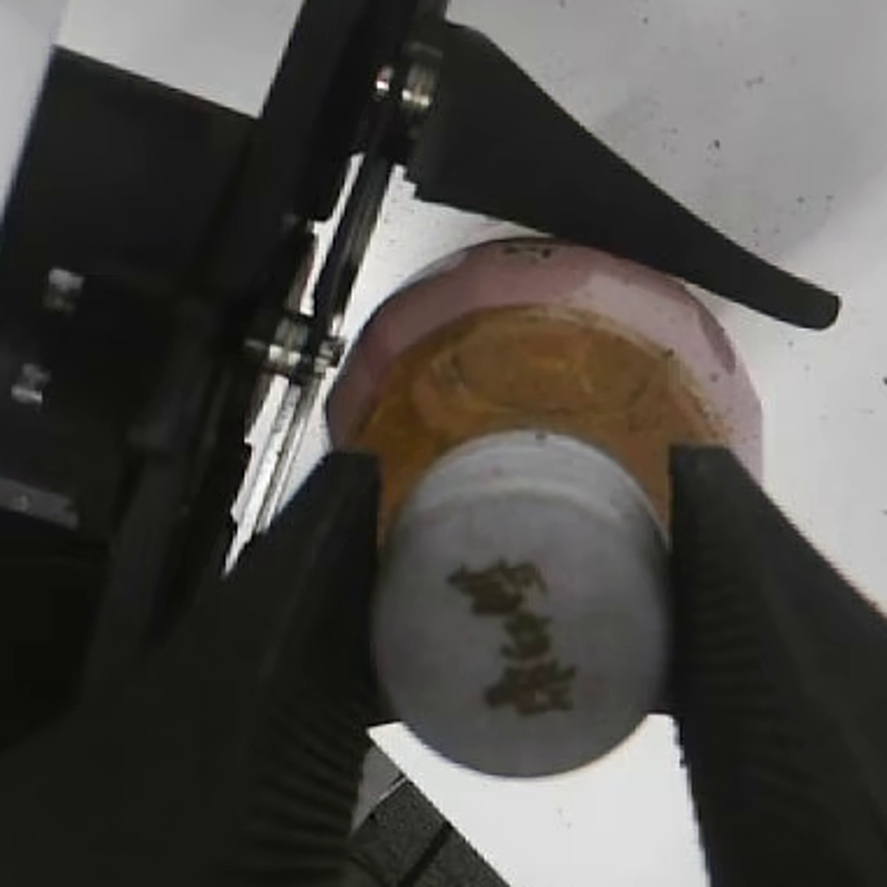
how far is the cap at pixel column 520, row 627 away from the gripper tips
[cm]
1.5 cm
